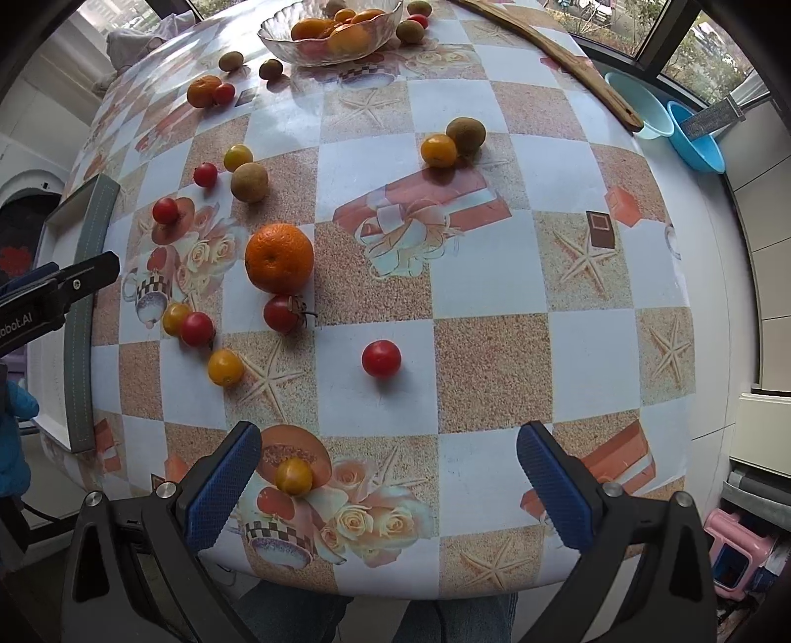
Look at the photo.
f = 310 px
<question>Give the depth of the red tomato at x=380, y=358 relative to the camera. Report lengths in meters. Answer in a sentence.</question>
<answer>The distance between the lens and the red tomato at x=380, y=358 is 0.149 meters.</answer>
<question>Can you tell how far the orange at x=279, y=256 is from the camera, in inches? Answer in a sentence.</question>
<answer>The range from the camera to the orange at x=279, y=256 is 5.6 inches.</answer>
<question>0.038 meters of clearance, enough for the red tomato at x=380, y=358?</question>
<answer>yes</answer>
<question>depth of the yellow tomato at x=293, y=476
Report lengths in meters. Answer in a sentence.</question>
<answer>From where the picture was taken, the yellow tomato at x=293, y=476 is about 0.149 meters away.</answer>
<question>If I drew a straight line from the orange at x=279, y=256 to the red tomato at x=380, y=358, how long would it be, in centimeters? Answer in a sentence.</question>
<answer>Measured in 3D, the distance from the orange at x=279, y=256 to the red tomato at x=380, y=358 is 7.2 centimeters.</answer>
